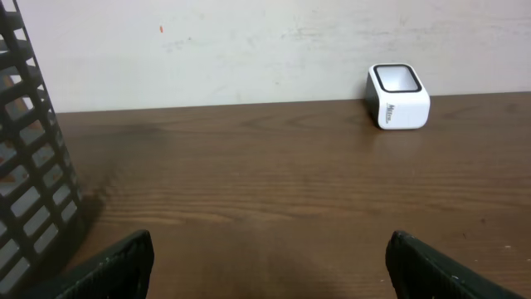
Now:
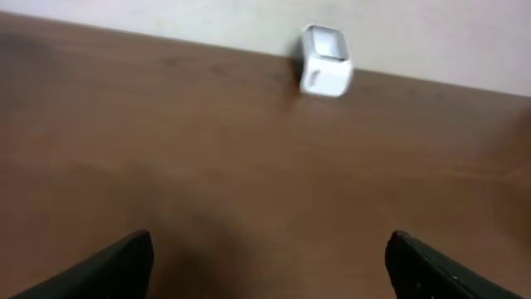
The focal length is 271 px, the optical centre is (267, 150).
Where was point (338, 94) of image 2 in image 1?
[421, 124]
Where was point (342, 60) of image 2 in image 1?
[415, 91]
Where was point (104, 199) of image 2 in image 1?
[210, 251]
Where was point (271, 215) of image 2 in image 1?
[368, 260]
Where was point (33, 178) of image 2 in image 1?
[156, 236]
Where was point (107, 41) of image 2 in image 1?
[199, 116]
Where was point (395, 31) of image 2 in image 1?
[472, 49]
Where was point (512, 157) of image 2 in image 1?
out of view
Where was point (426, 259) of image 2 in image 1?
on the gripper
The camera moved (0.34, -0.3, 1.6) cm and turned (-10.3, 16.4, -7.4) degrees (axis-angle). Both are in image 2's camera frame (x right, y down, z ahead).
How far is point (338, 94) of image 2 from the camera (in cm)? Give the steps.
Same point in image 1: (421, 124)
Lens distortion: small
Without the rotation = (421, 124) rotated by (10.3, -16.4, 7.4) degrees = (338, 93)
Shift in y = 93 - 94 = -1 px, too small to triangulate
Estimated depth ≈ 50.7 cm
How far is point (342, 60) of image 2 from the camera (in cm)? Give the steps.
Same point in image 1: (415, 91)
Lens distortion: small
Without the rotation = (415, 91) rotated by (10.3, -16.4, 7.4) degrees = (339, 61)
Shift in x = 339 - 342 = -3 px, too small to triangulate
Estimated depth ≈ 47.9 cm
